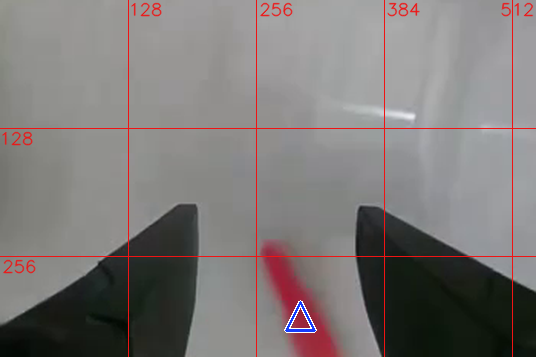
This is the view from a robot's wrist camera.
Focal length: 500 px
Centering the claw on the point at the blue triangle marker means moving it 13 millimetres to the right and 69 millimetres down.
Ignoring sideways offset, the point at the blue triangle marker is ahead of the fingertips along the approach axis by 51 millimetres.
